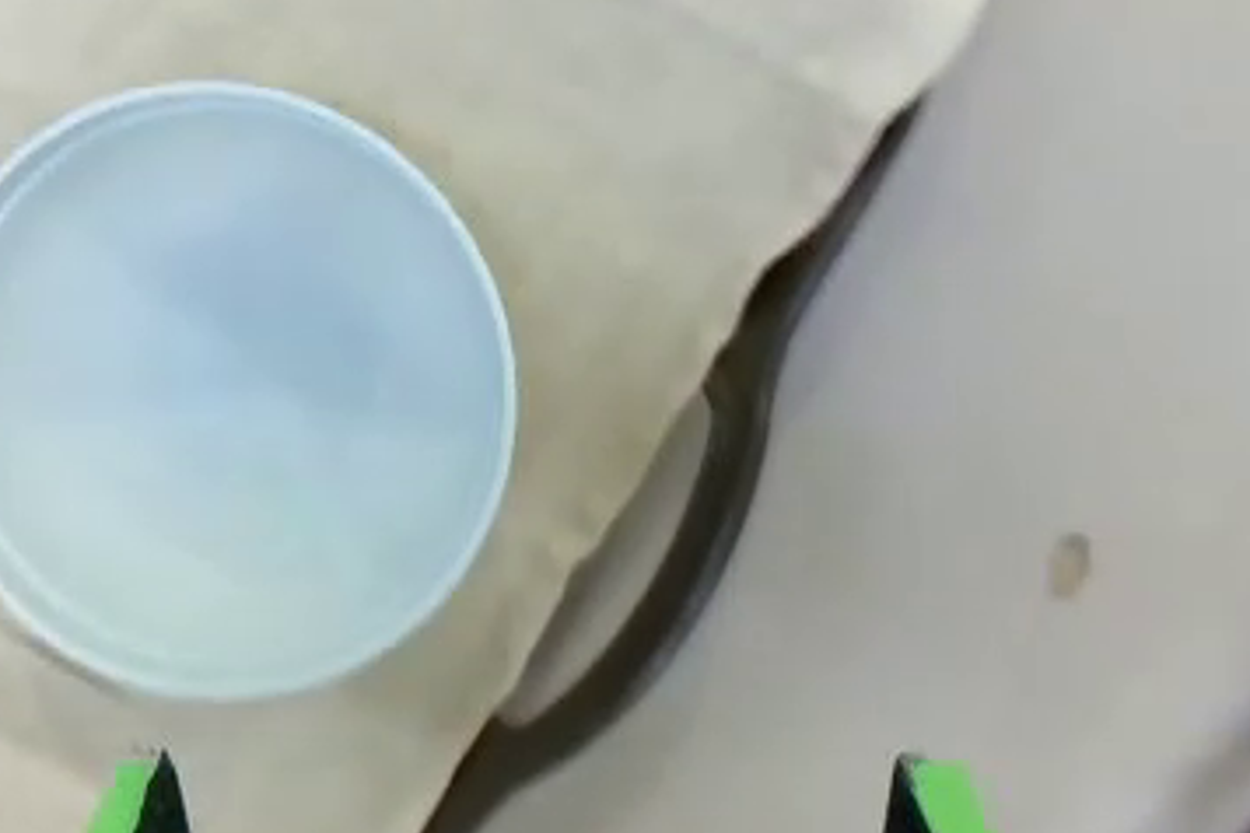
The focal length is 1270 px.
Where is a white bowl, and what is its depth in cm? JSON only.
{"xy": [215, 362], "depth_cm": 26.5}
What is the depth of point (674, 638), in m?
0.249
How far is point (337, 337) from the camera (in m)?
0.262
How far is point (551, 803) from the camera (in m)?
0.295
